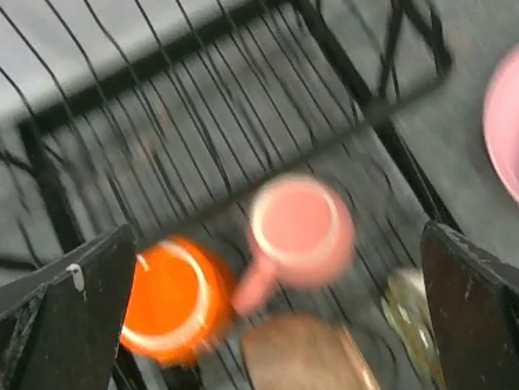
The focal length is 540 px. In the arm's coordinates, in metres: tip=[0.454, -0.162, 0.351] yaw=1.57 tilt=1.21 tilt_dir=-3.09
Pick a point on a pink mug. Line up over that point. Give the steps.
Pink mug: at (300, 230)
Going straight down, the gripper lands at: (330, 319)
Gap right in the image ≈ -0.013 m
Gap up in the image ≈ 0.047 m
Image right, in the arm's axes = (cos(yaw), sin(yaw)) = (cos(1.57), sin(1.57)) = (0.001, 1.000)
Image up, in the arm's axes = (-sin(yaw), cos(yaw)) = (-1.000, 0.001)
Move = gap right * image right + gap up * image up = -0.013 * (0.001, 1.000) + 0.047 * (-1.000, 0.001) = (-0.047, -0.013) m
Goal = tip + move = (0.454, -0.162) + (-0.047, -0.013) = (0.407, -0.175) m
Distance to move = sqrt((-0.047)^2 + (-0.013)^2) = 0.049 m
Lined up to begin with (within 0.02 m)? 0.049 >= 0.02, so no
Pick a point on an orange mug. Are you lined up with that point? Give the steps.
Orange mug: at (178, 314)
Going straight down, the gripper lands at: (330, 319)
Gap right in the image ≈ -0.098 m
Gap up in the image ≈ -0.004 m
Image right, in the arm's axes = (cos(yaw), sin(yaw)) = (cos(1.57), sin(1.57)) = (0.001, 1.000)
Image up, in the arm's axes = (-sin(yaw), cos(yaw)) = (-1.000, 0.001)
Move = gap right * image right + gap up * image up = -0.098 * (0.001, 1.000) + (-0.004) * (-1.000, 0.001) = (0.004, -0.098) m
Goal = tip + move = (0.454, -0.162) + (0.004, -0.098) = (0.458, -0.260) m
Distance to move = sqrt(0.004^2 + (-0.098)^2) = 0.098 m
Lined up (within 0.02 m)? 0.098 >= 0.02, so no
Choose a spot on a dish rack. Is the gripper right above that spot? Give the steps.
Dish rack: at (156, 44)
Going straight down, the gripper lands at: (330, 319)
Gap right in the image ≈ -0.155 m
Gap up in the image ≈ 0.250 m
Image right, in the arm's axes = (cos(yaw), sin(yaw)) = (cos(1.57), sin(1.57)) = (0.001, 1.000)
Image up, in the arm's axes = (-sin(yaw), cos(yaw)) = (-1.000, 0.001)
Move = gap right * image right + gap up * image up = -0.155 * (0.001, 1.000) + 0.250 * (-1.000, 0.001) = (-0.250, -0.155) m
Goal = tip + move = (0.454, -0.162) + (-0.250, -0.155) = (0.204, -0.317) m
Distance to move = sqrt((-0.250)^2 + (-0.155)^2) = 0.294 m
Lined up (within 0.02 m)? 0.294 >= 0.02, so no
